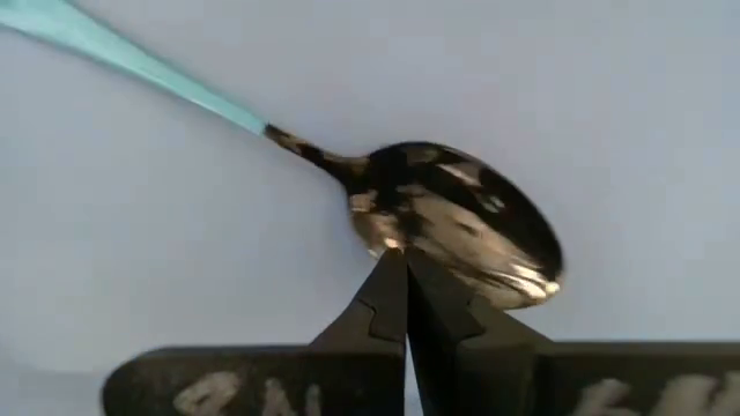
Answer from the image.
(1) What depth does the camera see pixel column 556, row 132 at?
A. 121 millimeters B. 252 millimeters
Solution: A. 121 millimeters
(2) the camera and pixel column 31, row 105 more than 60 millimeters apart?
A. No B. Yes
Solution: B. Yes
(3) Say which is nearer to the lens: pixel column 175, row 39 or pixel column 359, row 295.
A. pixel column 175, row 39 B. pixel column 359, row 295
Solution: B. pixel column 359, row 295
(4) Let me know the depth of pixel column 49, row 279.
A. 268 millimeters B. 67 millimeters C. 537 millimeters D. 134 millimeters
Solution: D. 134 millimeters
